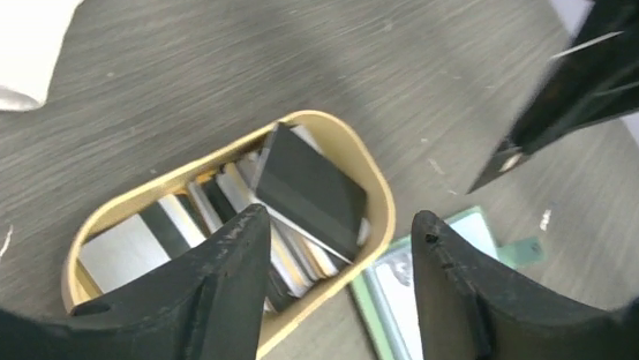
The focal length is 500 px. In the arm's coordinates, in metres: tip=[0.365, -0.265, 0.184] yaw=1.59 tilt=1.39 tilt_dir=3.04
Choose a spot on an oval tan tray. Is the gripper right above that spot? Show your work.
Oval tan tray: at (338, 141)
Spot straight below the gripper: (178, 309)
Gap right in the image ≈ 0.078 m
Gap up in the image ≈ 0.110 m
Image right, in the arm's axes = (cos(yaw), sin(yaw)) = (cos(1.59), sin(1.59)) = (-0.019, 1.000)
Image up, in the arm's axes = (-sin(yaw), cos(yaw)) = (-1.000, -0.019)
Move = gap right · image right + gap up · image up = 0.078 · (-0.019, 1.000) + 0.110 · (-1.000, -0.019) = (-0.111, 0.076) m
New position = tip + move = (0.365, -0.265) + (-0.111, 0.076) = (0.254, -0.189) m
Length of the move = √((-0.111)² + 0.076²) = 0.135 m
Lined up (within 0.02 m)? 0.135 ≥ 0.02, so no
